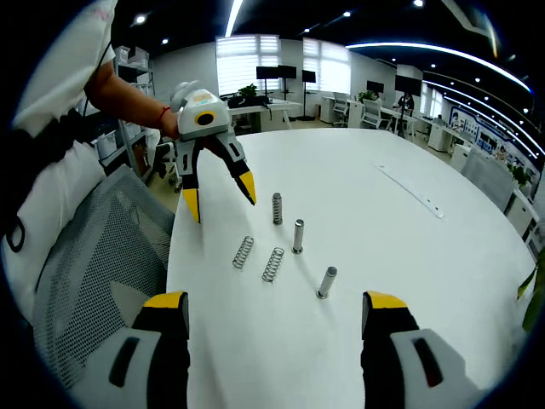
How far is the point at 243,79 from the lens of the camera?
3.502m

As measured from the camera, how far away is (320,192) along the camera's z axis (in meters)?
0.396

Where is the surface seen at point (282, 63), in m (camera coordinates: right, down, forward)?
(0.167, -3.784, 3.454)

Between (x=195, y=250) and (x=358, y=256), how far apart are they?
10.46 inches

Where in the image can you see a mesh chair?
(76, 273)

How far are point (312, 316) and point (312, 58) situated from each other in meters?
5.471

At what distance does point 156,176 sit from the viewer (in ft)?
7.540

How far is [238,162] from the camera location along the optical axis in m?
0.263

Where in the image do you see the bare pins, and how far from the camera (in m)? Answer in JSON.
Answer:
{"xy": [298, 236], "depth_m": 0.250}

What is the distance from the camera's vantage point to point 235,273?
244mm

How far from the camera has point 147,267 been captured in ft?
0.830

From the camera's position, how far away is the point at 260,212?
0.349m

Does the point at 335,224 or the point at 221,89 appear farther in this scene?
the point at 221,89

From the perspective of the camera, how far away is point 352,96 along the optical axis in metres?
4.322

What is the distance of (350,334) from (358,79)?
6176mm

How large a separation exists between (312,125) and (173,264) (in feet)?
14.568

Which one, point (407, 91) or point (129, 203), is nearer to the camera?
point (129, 203)

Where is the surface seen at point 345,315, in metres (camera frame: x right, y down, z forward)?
(0.087, 0.131, 0.186)

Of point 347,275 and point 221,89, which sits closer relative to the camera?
point 347,275
